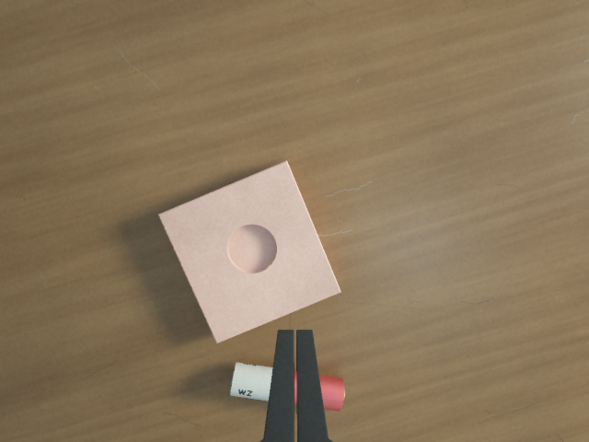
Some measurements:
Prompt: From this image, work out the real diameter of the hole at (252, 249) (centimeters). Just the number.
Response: 2.1

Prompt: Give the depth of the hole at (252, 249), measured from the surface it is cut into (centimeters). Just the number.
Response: 0.4

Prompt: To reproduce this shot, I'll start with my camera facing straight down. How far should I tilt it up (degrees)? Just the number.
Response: 6

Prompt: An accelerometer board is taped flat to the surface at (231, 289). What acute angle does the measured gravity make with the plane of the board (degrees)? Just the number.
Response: 90

